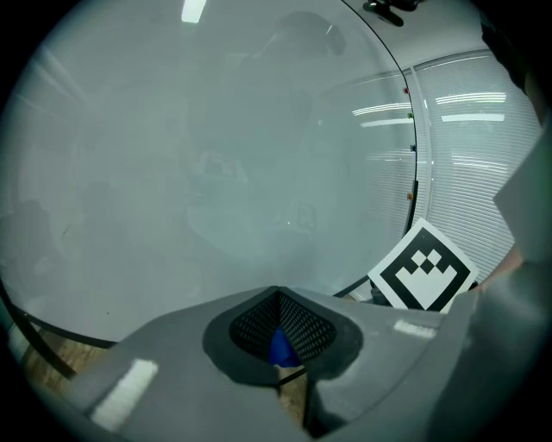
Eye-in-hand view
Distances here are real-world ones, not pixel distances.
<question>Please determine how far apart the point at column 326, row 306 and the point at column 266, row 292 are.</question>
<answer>My estimate is 4.6 centimeters.</answer>
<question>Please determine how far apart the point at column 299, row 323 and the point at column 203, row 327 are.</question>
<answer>My estimate is 6.0 centimeters.</answer>
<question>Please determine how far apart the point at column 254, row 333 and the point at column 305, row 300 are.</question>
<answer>My estimate is 4.1 centimeters.</answer>
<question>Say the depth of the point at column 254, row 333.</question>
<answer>6.9 centimeters from the camera.</answer>
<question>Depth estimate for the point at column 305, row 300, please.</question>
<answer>About 7.7 centimeters.</answer>
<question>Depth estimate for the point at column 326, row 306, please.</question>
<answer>Around 6.7 centimeters.</answer>
